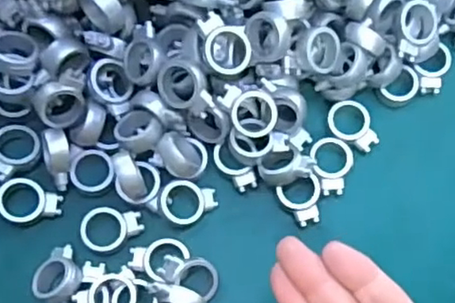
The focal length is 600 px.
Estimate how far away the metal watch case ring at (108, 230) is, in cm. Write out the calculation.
Opposite edges: (79, 228), (144, 228)
Actual span ≈ 3.7 cm
Apparent span = 144 - 79 = 65 px
Depth = focal length · actual span / apparent span = 600 · 3.7 / 65 = 34.2 cm
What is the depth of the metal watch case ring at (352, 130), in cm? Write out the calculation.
Opposite edges: (328, 111), (378, 143)
Actual span ≈ 3.6 cm
Apparent span = √((378 - 328)² + (143 - 111)²) = 59 px
Depth = focal length · actual span / apparent span = 600 · 3.6 / 59 = 36.6 cm
